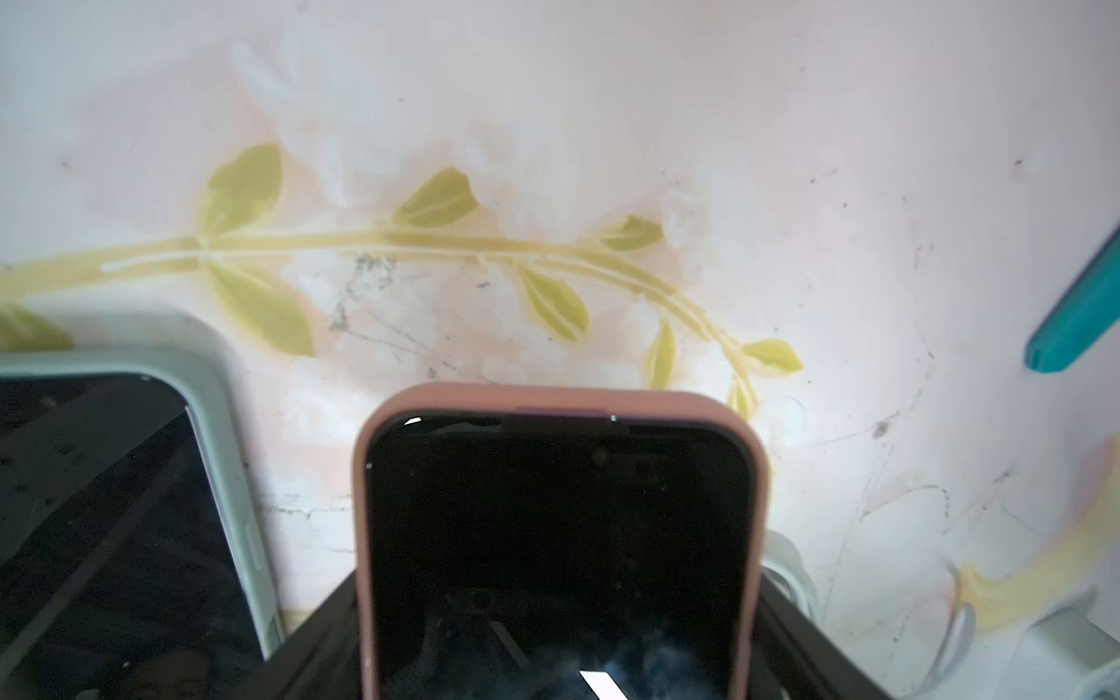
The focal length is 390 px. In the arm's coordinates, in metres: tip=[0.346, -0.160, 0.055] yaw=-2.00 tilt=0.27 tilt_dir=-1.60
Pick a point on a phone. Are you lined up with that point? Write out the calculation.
Phone: at (137, 591)
Spot straight below the gripper: (520, 449)
Error right in the picture ≈ -0.111 m
Error up in the picture ≈ -0.020 m
Picture right, in the arm's axes = (cos(yaw), sin(yaw)) = (cos(-2.00), sin(-2.00)) = (-0.416, -0.909)
Picture up, in the arm's axes = (-sin(yaw), cos(yaw)) = (0.909, -0.416)
Move = error right · picture right + error up · picture up = -0.111 · (-0.416, -0.909) + (-0.020) · (0.909, -0.416) = (0.028, 0.109) m
New position = tip + move = (0.346, -0.160) + (0.028, 0.109) = (0.374, -0.051) m
Distance to move = √(0.028² + 0.109²) = 0.113 m
Lined up (within 0.02 m)? 0.113 ≥ 0.02, so no
